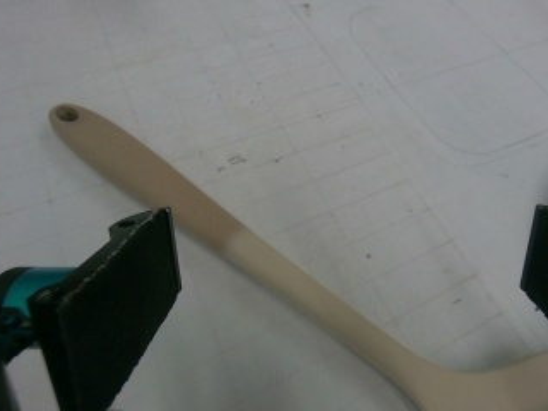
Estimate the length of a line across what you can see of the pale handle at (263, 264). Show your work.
Physical size: about 20.8 cm
Edge pixels: (54, 107), (417, 379)
Apparent size = sqrt((417 - 54)^2 + (379 - 107)^2) = 454 px
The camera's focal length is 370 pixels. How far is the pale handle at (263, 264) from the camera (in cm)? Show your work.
Depth = focal length * physical size / apparent size = 370 * 20.8 / 454 = 17.0 cm
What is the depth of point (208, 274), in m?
0.165
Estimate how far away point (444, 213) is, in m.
0.194
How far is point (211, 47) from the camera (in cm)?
23.8
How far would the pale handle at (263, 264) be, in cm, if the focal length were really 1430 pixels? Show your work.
Depth = focal length * physical size / apparent size = 1430 * 20.8 / 454 = 65.5 cm
